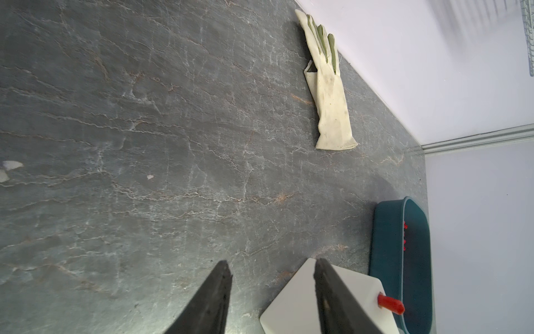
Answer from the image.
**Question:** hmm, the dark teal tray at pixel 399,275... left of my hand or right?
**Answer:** Right

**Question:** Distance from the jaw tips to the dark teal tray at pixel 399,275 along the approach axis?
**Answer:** Approximately 15.4 cm

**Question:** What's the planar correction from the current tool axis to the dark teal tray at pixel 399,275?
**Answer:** Right 23.4 cm, down 23.0 cm

